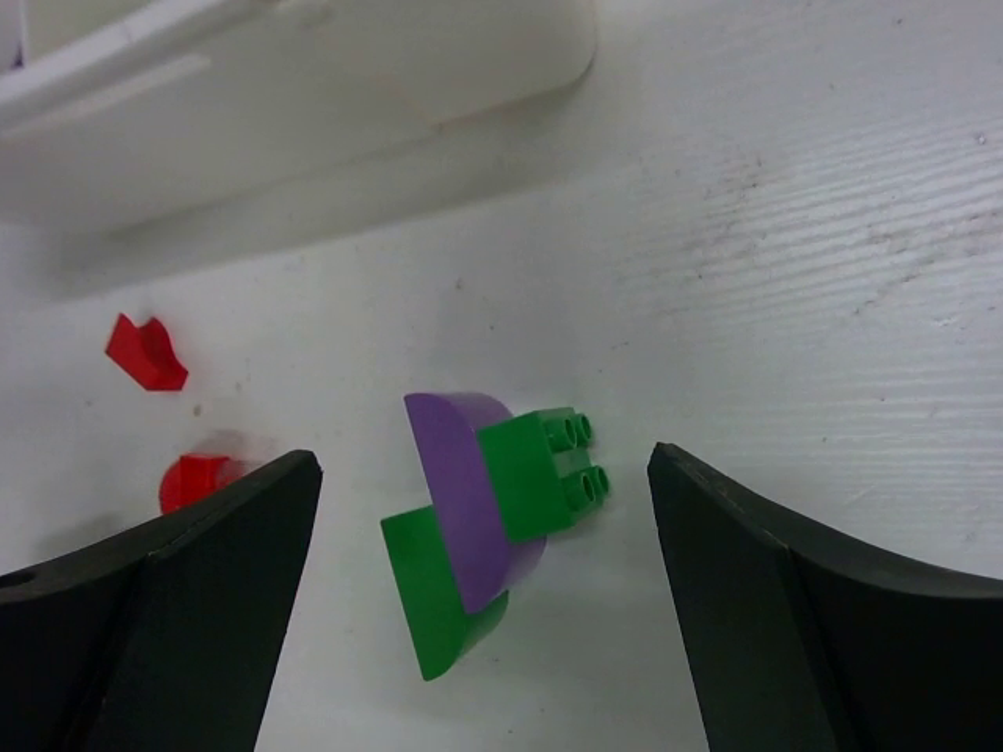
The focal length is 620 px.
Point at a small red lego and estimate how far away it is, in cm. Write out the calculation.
Location: (141, 351)
Edge pixels: (116, 323), (183, 383)
Size in pixels = √((183 − 116)² + (383 − 323)²) = 90 px
Real size ≈ 3.6 cm
Depth = focal length × real size ÷ size in pixels = 620 × 3.6 ÷ 90 = 24.8 cm
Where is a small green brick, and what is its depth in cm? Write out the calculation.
Location: (549, 484)
Edge pixels: (528, 413), (563, 528)
Size in pixels = √((563 − 528)² + (528 − 413)²) = 120 px
Real size ≈ 3.1 cm
Depth = focal length × real size ÷ size in pixels = 620 × 3.1 ÷ 120 = 16.0 cm
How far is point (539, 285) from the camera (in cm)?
19.5
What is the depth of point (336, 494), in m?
0.23
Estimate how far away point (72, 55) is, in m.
0.14
